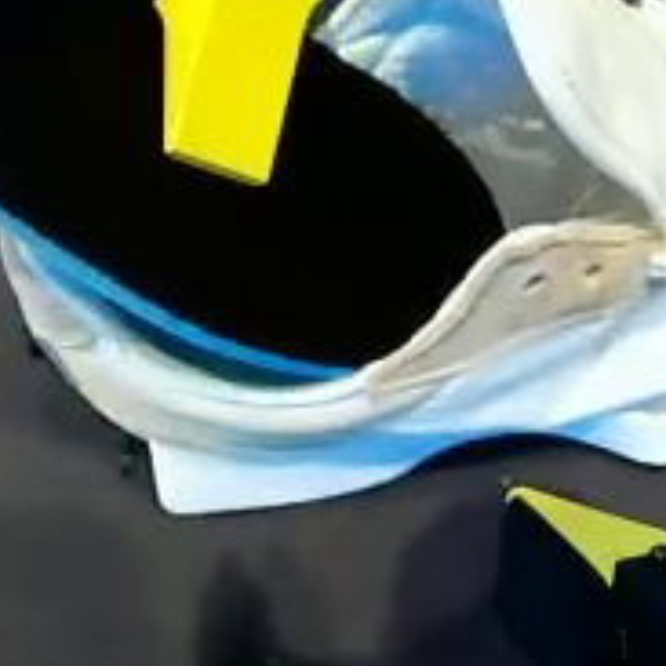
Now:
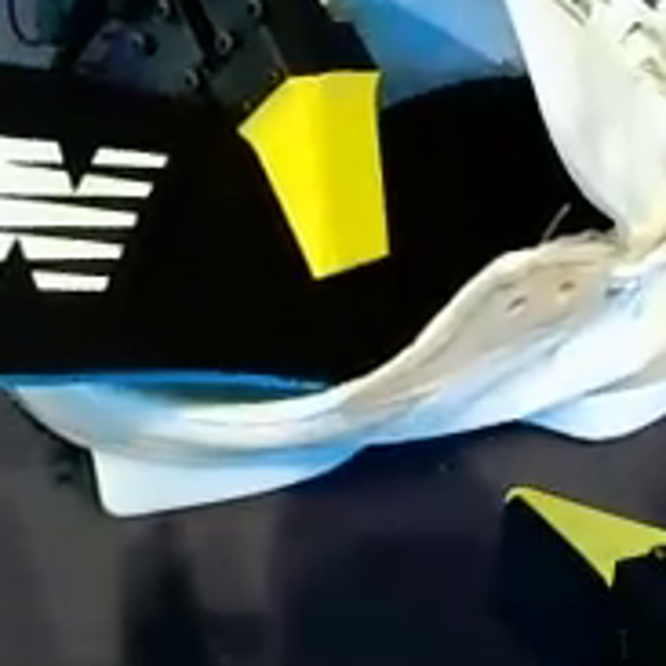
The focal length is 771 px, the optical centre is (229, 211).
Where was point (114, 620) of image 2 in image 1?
[160, 617]
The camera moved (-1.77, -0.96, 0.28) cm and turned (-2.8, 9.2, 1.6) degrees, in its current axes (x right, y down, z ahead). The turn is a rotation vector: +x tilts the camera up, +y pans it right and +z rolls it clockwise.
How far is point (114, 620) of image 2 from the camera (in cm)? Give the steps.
In image 1: (160, 617)
Lens distortion: too large to triangulate
Depth by eye ≈ 21.5 cm
